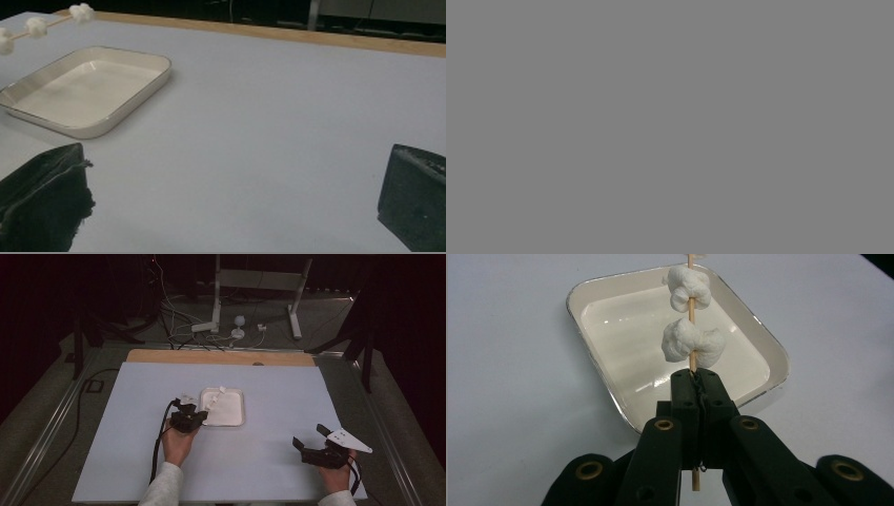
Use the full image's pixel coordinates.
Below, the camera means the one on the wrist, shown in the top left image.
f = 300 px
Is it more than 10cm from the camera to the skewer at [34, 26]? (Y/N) Y.
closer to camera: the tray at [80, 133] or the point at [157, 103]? The tray at [80, 133].
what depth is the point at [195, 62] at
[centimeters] The point at [195, 62] sits about 38.0cm away.
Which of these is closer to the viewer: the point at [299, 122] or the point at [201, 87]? The point at [299, 122], I think.
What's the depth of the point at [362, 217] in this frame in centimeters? Roughly 19.3cm from the viewpoint.
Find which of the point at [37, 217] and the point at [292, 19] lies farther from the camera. The point at [292, 19], by depth.
